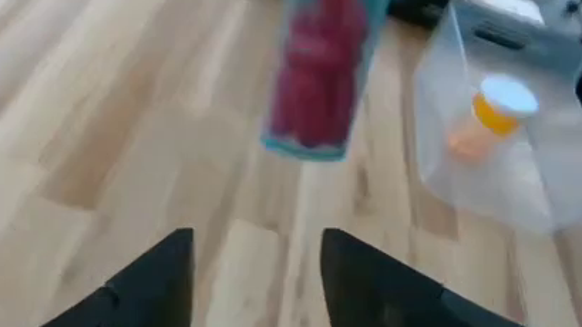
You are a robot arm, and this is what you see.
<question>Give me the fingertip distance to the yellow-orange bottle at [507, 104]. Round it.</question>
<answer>13 inches</answer>
